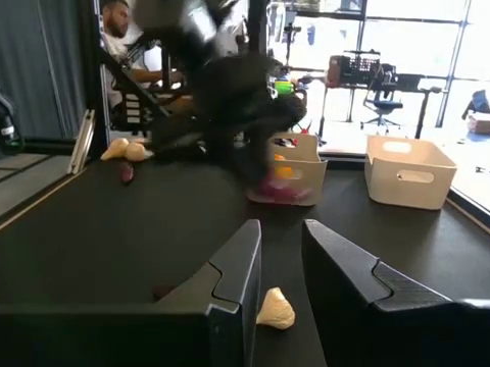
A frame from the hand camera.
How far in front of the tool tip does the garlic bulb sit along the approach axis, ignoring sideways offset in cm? Approximately 14.7cm.
